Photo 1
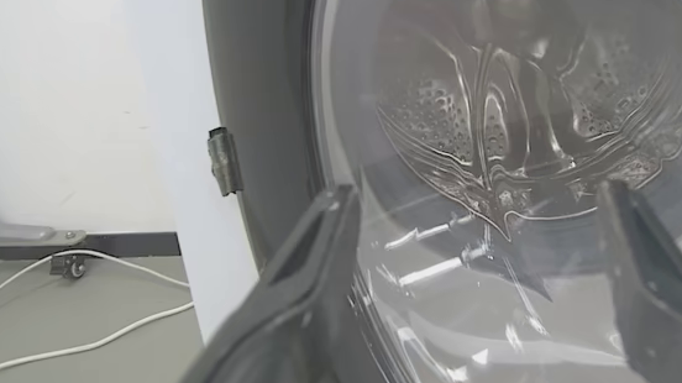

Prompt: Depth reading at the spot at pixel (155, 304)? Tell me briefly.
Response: 114.8 cm, roughly.

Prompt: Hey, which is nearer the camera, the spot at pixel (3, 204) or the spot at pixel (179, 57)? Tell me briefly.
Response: Going with the spot at pixel (179, 57).

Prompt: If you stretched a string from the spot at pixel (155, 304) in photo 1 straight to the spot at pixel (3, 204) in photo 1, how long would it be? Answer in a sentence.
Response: My estimate is 37.9 cm.

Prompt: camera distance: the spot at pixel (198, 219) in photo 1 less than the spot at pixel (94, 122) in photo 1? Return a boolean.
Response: true

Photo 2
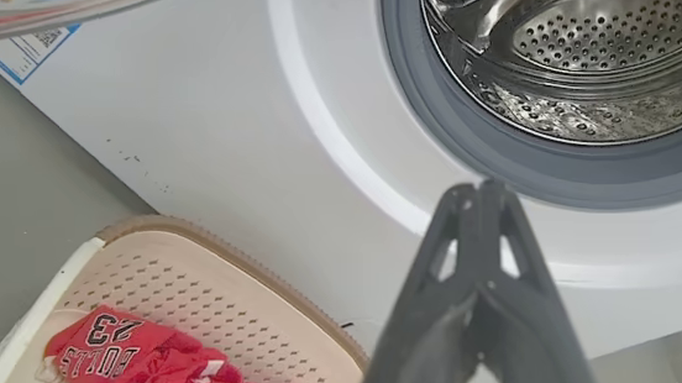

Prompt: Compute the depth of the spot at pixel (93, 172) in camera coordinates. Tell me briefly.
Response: Roughly 65.1 cm from the viewpoint.

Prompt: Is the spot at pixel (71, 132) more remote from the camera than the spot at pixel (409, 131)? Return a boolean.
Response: true

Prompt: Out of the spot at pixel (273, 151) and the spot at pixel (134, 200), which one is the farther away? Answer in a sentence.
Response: I think the spot at pixel (134, 200).

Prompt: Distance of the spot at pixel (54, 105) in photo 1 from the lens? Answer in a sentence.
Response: It's about 117.2 cm away.

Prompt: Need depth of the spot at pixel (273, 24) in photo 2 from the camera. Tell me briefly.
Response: 47.5 cm from the camera.

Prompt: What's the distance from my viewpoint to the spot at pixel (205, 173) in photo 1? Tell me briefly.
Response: 49.1 cm.

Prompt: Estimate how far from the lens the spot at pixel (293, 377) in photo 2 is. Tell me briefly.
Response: Estimated at 60.1 cm.

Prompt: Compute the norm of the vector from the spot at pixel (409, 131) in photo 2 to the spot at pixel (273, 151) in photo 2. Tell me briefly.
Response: Roughly 12.0 cm.

